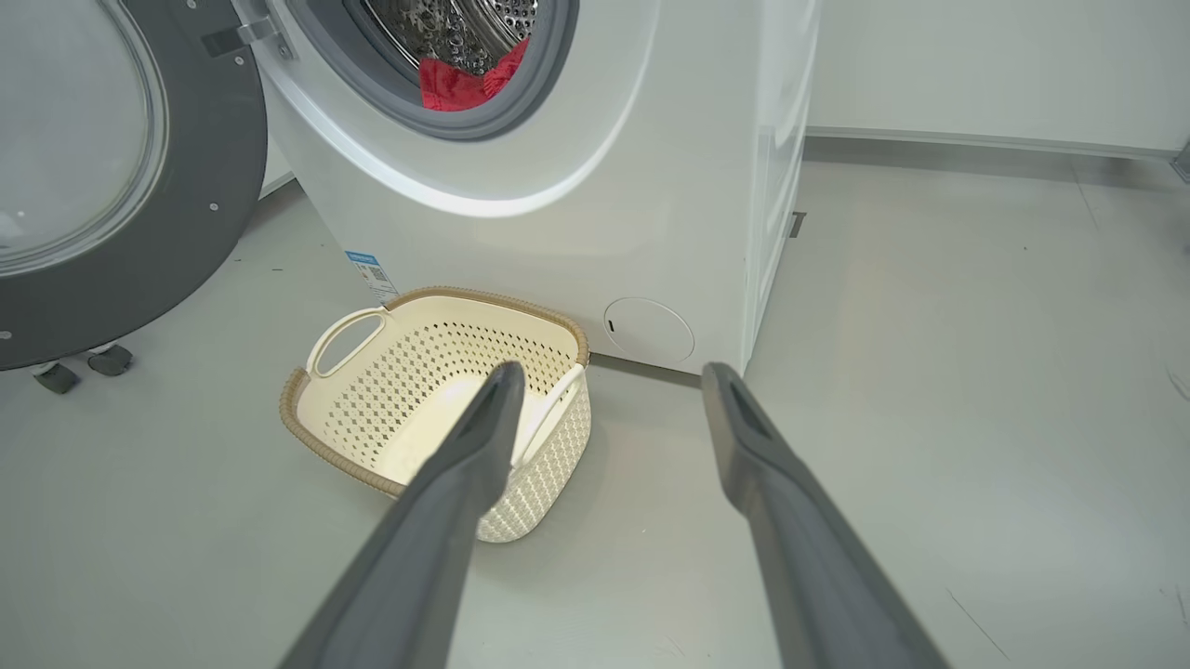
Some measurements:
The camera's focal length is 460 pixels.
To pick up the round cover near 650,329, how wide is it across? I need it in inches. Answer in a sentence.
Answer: To grasp the round cover near 650,329, the gripper must open about 4 in.
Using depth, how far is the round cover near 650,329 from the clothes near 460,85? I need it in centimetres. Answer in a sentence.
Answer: distance from the round cover near 650,329 to the clothes near 460,85 is roughly 32 cm
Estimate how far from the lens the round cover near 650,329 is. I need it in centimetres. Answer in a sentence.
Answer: Relative to the camera, the round cover near 650,329 sits at a depth of 49 cm.
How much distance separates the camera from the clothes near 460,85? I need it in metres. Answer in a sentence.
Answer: The camera sees the clothes near 460,85 at a depth of 0.47 m.
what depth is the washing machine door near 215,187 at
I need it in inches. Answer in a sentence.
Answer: From the lens, the washing machine door near 215,187 is about 17 in away.
